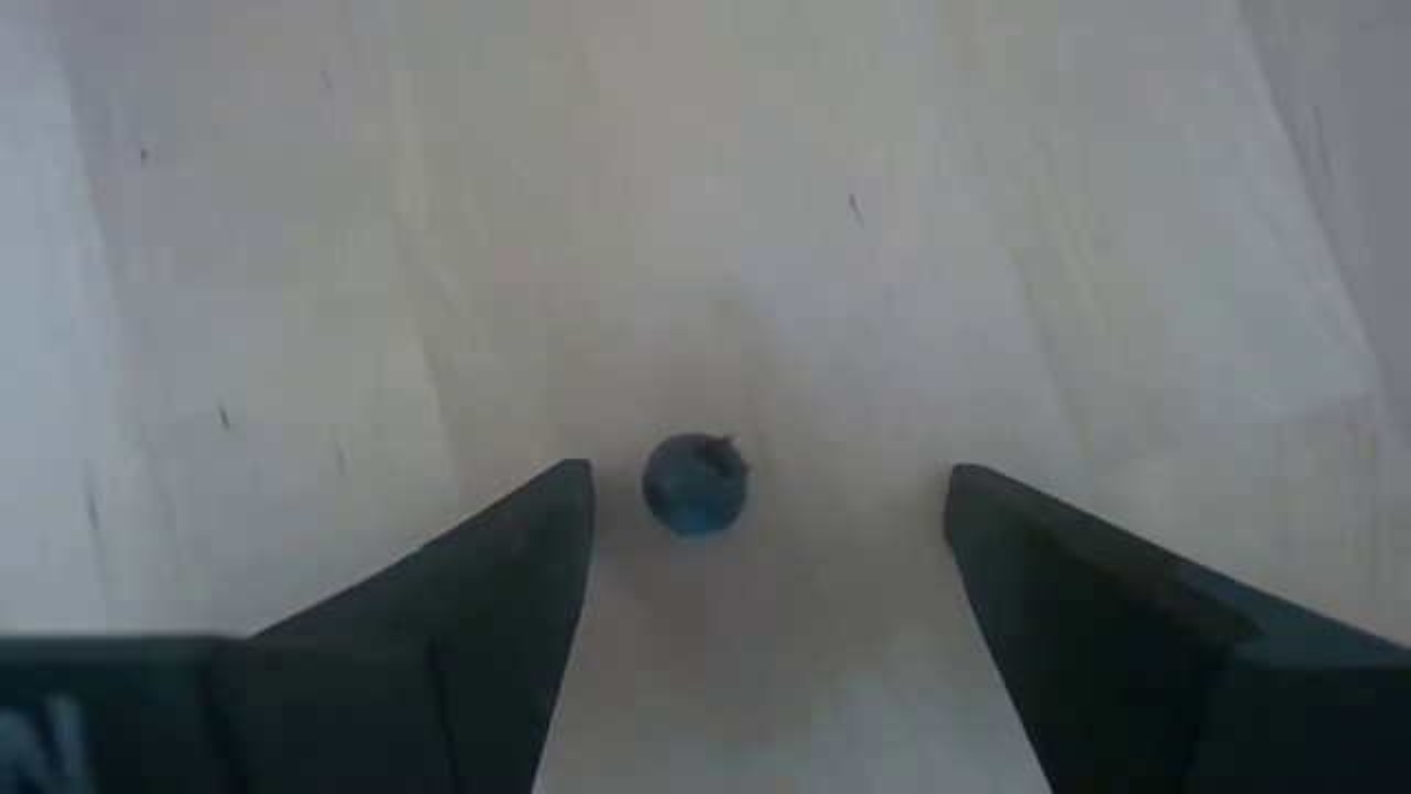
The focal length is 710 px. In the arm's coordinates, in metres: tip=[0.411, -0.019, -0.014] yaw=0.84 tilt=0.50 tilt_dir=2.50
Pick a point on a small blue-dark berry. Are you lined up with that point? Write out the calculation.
Small blue-dark berry: pixel (695, 484)
Spot straight below the gripper: (772, 511)
Gap right in the image ~ -0.011 m
Gap up in the image ~ 0.003 m
Image right, in the arm's axes = (cos(yaw), sin(yaw)) = (cos(0.84), sin(0.84)) = (0.667, 0.745)
Image up, in the arm's axes = (-sin(yaw), cos(yaw)) = (-0.745, 0.667)
Move = gap right * image right + gap up * image up = -0.011 * (0.667, 0.745) + 0.003 * (-0.745, 0.667) = (-0.010, -0.006) m
New position = tip + move = (0.411, -0.019) + (-0.010, -0.006) = (0.401, -0.025) m
Length of the move = sqrt((-0.010)**2 + (-0.006)**2) = 0.012 m
Lined up (within 0.02 m)? 0.012 < 0.02, so yes
